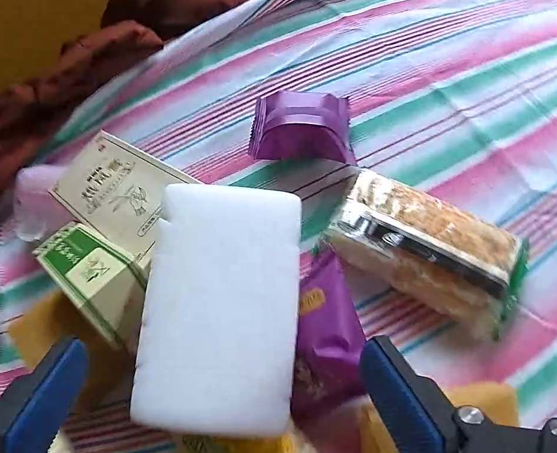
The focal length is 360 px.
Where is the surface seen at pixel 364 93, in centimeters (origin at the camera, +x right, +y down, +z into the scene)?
(6.3, -9.3, 23.9)

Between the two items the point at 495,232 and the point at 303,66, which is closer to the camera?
the point at 495,232

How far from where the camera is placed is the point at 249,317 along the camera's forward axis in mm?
128

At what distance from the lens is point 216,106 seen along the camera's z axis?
26.0 centimetres

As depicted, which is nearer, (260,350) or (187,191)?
(260,350)

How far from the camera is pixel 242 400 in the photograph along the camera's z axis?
11.5cm

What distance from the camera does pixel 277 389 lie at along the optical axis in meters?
0.120

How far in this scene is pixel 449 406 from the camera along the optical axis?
0.075 metres

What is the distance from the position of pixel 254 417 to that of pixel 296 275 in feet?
0.184

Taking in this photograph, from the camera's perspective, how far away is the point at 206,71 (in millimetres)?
283

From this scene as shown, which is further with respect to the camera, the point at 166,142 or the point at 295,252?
the point at 166,142

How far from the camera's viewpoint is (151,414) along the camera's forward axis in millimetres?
106

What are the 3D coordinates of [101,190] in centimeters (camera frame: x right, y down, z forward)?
(-9.4, -2.0, 17.7)

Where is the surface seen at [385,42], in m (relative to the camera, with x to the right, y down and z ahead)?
(0.092, -0.149, 0.261)

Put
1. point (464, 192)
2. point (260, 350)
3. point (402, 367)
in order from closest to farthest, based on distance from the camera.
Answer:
1. point (402, 367)
2. point (260, 350)
3. point (464, 192)

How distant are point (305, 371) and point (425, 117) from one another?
0.580ft

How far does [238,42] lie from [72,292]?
25.9 cm

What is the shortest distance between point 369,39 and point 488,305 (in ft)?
0.741

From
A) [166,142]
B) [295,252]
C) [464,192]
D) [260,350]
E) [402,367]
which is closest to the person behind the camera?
[402,367]

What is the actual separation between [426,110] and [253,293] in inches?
6.94

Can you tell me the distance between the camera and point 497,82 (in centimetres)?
22.4

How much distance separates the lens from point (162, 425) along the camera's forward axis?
0.106 meters

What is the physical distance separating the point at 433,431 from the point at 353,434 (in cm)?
9.0
